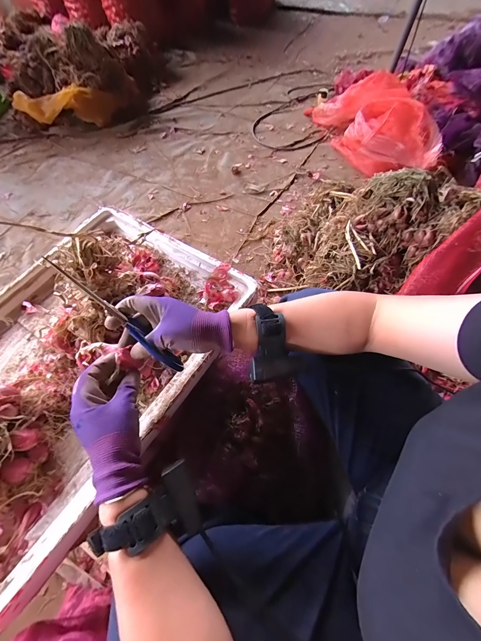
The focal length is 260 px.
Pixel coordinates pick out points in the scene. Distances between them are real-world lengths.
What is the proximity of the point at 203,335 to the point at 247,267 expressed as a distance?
729mm

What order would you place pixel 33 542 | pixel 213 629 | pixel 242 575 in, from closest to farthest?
pixel 213 629, pixel 242 575, pixel 33 542

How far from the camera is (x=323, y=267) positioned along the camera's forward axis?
0.828m

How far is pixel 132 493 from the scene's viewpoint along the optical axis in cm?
25.9

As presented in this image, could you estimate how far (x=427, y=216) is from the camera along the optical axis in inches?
29.35

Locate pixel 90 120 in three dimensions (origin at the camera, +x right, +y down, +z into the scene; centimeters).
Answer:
(-80.5, -107.3, 141.6)

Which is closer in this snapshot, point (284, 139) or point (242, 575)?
point (242, 575)

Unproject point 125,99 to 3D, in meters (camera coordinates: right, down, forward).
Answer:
(-0.622, -1.199, 1.429)

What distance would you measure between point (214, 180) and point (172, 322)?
1.140m

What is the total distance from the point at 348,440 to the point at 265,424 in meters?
0.168

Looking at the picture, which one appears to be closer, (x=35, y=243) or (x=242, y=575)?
(x=242, y=575)

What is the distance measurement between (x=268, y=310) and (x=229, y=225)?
868mm

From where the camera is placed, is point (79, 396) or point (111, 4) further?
point (111, 4)

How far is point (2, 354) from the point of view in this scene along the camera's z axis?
1.569ft

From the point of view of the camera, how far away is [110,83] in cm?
137.0

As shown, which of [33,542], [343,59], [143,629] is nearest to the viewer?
[143,629]

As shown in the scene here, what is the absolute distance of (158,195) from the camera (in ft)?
3.914

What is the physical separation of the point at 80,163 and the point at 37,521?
4.915ft

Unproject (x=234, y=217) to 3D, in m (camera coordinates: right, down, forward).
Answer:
(-0.027, -0.441, 1.135)

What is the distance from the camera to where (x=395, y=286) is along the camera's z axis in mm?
809

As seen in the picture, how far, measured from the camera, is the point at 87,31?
1245 mm

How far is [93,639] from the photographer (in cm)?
29.1

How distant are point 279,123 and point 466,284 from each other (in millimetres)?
1347
